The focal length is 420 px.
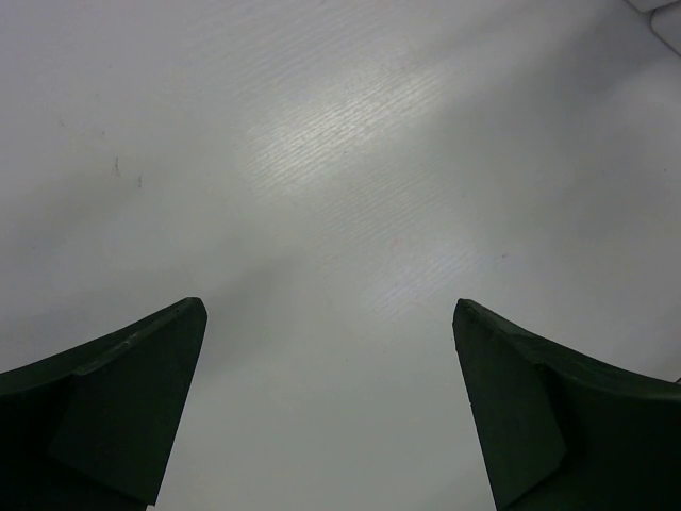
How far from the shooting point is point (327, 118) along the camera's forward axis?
0.990 ft

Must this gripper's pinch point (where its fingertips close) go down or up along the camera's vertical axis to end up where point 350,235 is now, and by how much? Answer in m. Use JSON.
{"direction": "up", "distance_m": 0.036}

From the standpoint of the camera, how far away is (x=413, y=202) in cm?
33.4

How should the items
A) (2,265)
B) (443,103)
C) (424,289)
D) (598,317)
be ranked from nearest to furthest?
1. (2,265)
2. (443,103)
3. (424,289)
4. (598,317)

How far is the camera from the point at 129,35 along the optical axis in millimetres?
257

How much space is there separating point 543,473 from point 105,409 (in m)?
0.09

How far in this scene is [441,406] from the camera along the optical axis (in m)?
0.38

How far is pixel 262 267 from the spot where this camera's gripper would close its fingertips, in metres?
0.17

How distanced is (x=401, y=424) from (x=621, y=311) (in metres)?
0.26

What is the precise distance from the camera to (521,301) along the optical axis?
0.38 metres

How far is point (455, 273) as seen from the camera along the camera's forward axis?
1.171ft

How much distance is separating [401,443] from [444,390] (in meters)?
0.06

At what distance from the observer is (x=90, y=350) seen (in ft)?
0.32

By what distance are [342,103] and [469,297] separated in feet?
0.64

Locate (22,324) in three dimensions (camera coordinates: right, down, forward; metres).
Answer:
(-0.209, 0.041, 0.267)

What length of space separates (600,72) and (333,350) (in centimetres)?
33.8

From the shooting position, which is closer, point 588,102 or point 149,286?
point 149,286

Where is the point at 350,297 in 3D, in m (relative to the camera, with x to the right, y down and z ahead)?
(0.006, 0.029, 0.332)

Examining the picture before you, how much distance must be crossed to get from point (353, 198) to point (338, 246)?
3.8 cm

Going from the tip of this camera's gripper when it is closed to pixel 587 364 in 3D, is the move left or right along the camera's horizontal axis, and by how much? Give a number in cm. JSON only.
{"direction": "right", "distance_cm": 5.6}

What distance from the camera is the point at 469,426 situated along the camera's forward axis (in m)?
0.39

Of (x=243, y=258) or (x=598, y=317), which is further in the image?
(x=598, y=317)

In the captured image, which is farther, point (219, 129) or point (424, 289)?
point (424, 289)

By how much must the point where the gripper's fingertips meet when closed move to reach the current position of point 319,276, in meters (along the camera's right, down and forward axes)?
(-0.012, -0.005, 0.172)

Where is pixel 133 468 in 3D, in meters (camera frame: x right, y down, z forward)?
(-0.051, 0.051, 0.100)

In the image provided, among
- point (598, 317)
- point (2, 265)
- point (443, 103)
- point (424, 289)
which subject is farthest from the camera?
point (598, 317)

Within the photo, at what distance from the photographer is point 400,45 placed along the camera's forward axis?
308 millimetres
